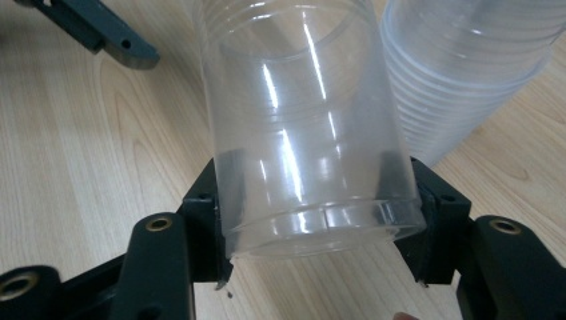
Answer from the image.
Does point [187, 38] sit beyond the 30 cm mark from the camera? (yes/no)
No

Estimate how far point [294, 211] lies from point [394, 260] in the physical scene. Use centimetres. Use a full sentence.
The distance of point [394, 260] from point [294, 211] is about 13.4 cm.

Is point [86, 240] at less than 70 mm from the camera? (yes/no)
No

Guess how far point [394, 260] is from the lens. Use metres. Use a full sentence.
Along the camera's viewing axis, point [394, 260] is 0.172 m out.

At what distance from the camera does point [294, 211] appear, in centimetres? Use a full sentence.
Point [294, 211] has a depth from the camera of 6.5 cm.

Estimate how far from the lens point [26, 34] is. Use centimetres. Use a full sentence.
In camera coordinates, point [26, 34] has a depth of 24.9 cm.

